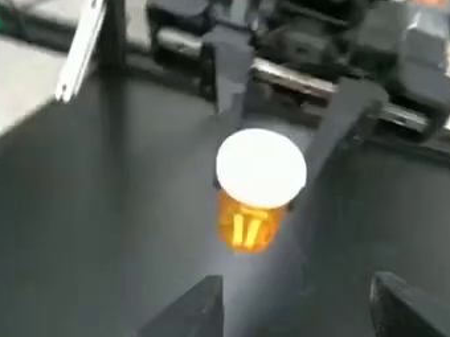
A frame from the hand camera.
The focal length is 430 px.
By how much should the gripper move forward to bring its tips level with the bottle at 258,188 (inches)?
4.3 inches
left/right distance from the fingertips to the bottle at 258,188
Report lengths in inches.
0.6 inches left
